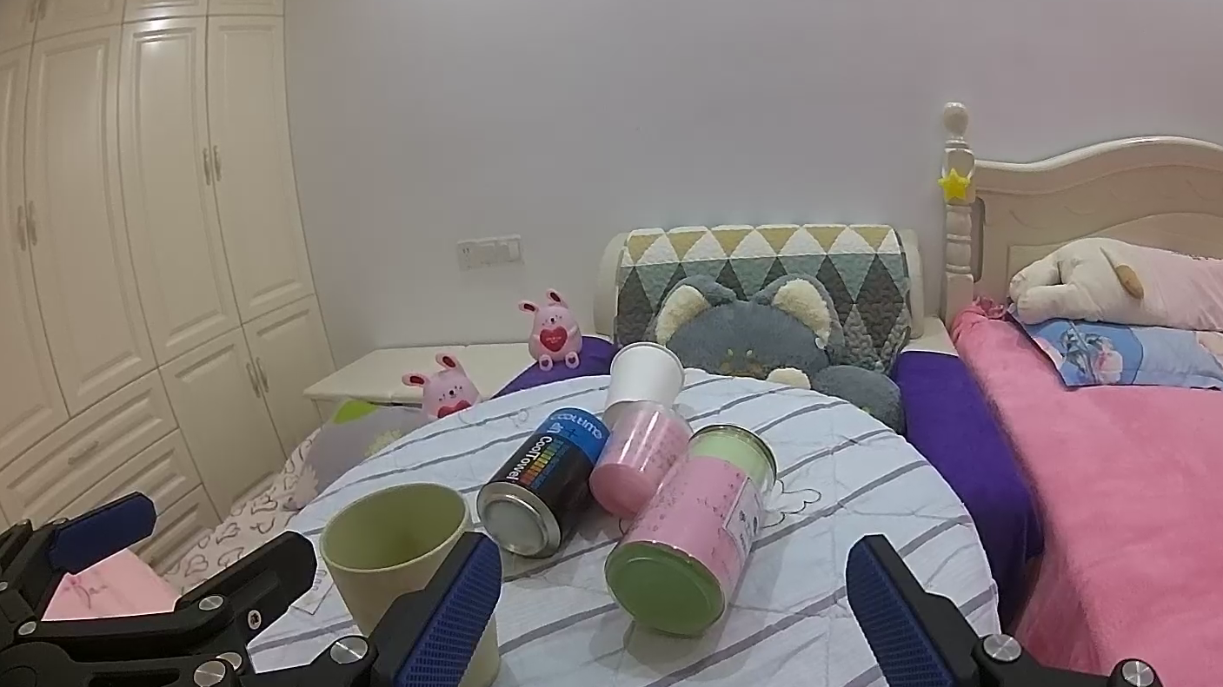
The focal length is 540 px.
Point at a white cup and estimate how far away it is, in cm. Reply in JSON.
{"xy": [648, 373], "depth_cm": 47.1}
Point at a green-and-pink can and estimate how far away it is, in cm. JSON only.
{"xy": [681, 558], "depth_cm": 24.5}
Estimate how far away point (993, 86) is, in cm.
89.9
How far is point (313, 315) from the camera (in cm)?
175.5
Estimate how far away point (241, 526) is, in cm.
105.9
